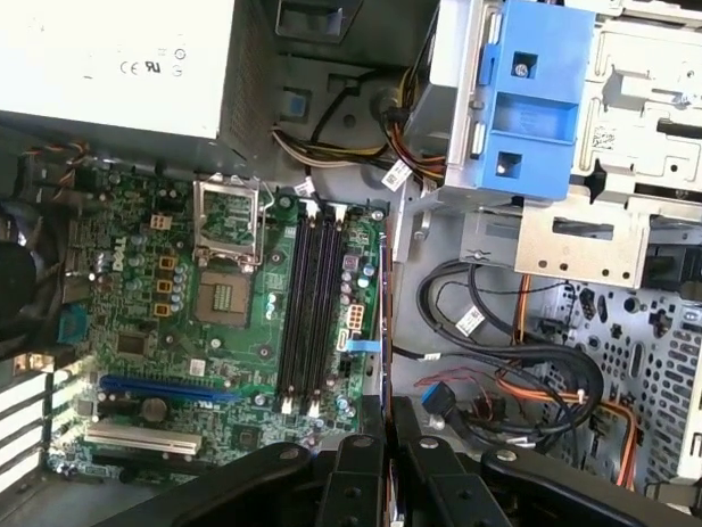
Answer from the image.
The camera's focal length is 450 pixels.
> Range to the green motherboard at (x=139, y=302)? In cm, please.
35.1cm.
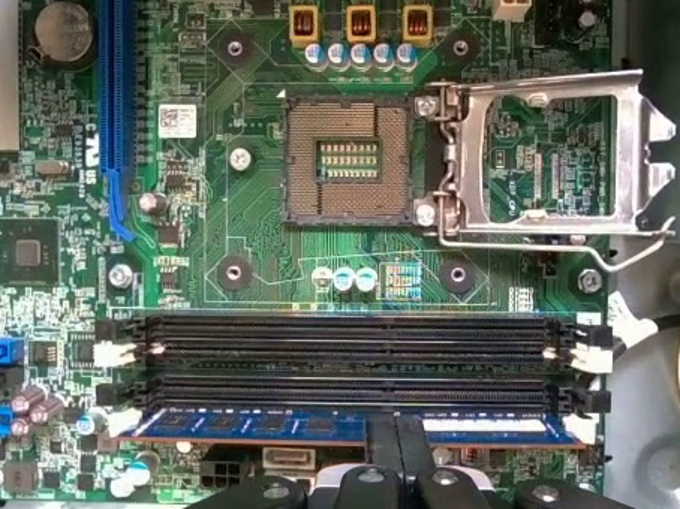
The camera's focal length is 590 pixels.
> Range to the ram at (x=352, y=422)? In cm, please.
18.9cm.
